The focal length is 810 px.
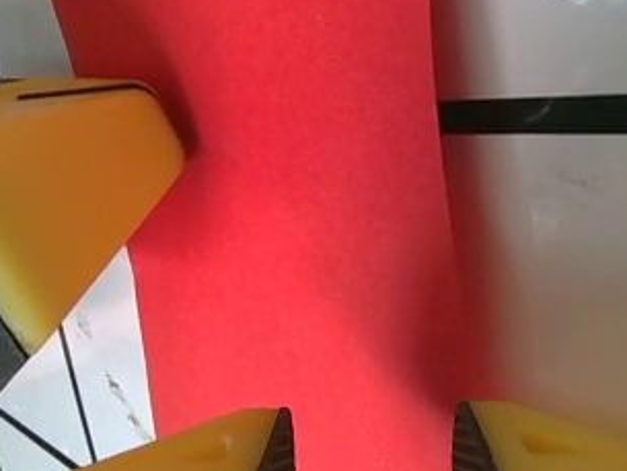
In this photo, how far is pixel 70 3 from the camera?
0.153 m

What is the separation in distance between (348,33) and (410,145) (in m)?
0.016

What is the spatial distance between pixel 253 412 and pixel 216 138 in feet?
0.175

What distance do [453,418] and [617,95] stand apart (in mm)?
50

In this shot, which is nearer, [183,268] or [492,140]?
[492,140]

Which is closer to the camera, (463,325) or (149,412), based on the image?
(463,325)

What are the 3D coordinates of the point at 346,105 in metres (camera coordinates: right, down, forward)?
(0.004, -0.017, 0.104)

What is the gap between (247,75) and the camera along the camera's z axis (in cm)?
11.7

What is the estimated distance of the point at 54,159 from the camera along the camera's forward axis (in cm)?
12.0

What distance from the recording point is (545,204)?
0.284 ft

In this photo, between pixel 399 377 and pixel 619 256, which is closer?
pixel 619 256

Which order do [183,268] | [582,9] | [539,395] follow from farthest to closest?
[183,268]
[539,395]
[582,9]

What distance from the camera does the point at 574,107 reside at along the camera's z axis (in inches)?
3.14

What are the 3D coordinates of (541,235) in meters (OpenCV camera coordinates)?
(0.025, 0.000, 0.088)

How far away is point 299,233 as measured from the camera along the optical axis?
4.76 inches

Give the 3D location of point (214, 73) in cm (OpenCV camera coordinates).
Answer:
(-1.5, -2.5, 12.4)

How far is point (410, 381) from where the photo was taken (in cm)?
11.2

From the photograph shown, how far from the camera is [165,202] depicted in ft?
0.489

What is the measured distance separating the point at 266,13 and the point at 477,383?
0.056 metres

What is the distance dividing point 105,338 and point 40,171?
8.5cm

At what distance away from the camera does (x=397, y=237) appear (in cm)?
10.5

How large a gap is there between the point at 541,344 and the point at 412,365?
0.022m

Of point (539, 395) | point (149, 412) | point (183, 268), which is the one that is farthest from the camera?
point (149, 412)
